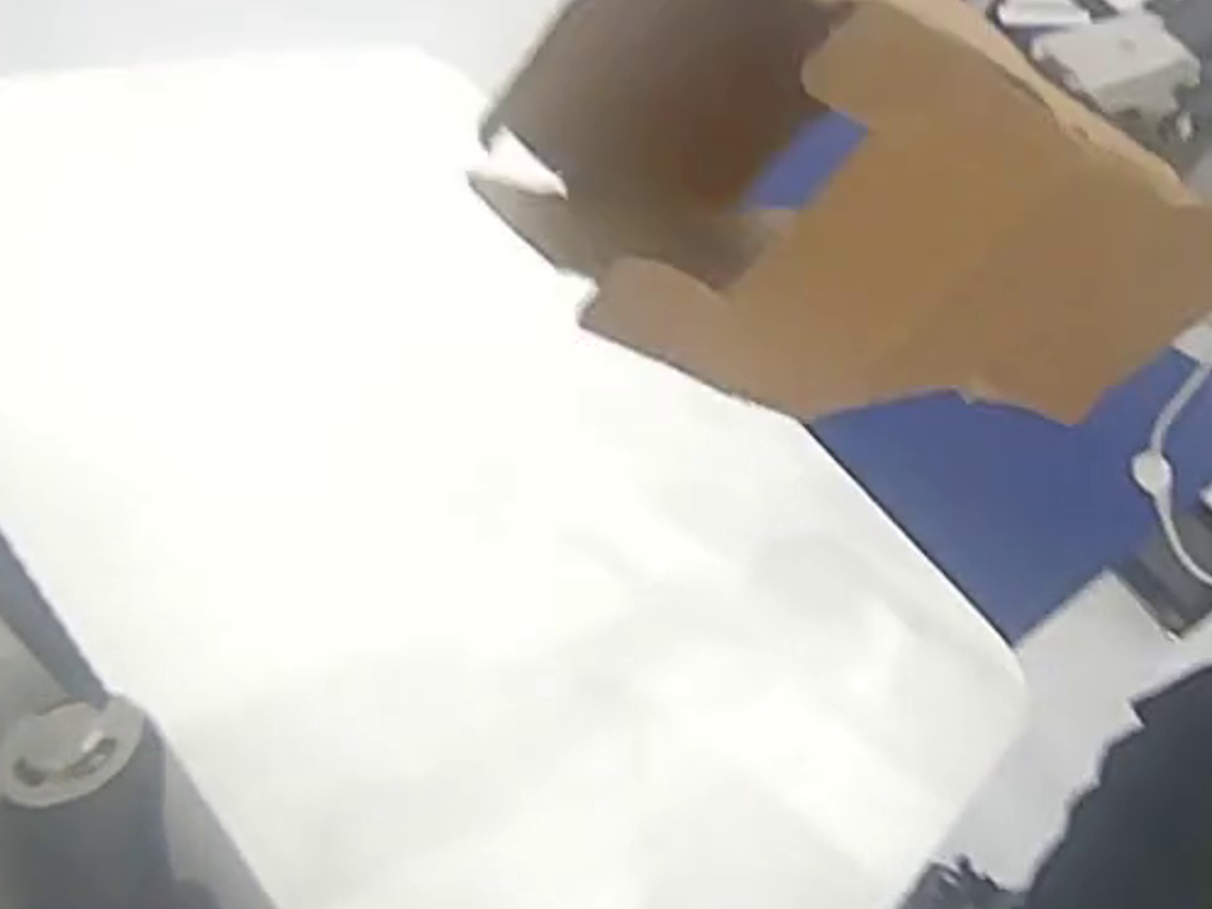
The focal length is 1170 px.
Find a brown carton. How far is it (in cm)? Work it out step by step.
Position in the image: (1001, 249)
Opposite edges: (717, 385), (1001, 38)
Span in pixels = sqrt((1001 - 717)^2 + (385 - 38)^2) = 448 px
True span: about 8.2 cm
Distance = focal length * true span / span in pixels = 1170 * 8.2 / 448 = 21.4 cm
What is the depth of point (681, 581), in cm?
60.4
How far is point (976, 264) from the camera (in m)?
0.216
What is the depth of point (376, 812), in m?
0.443
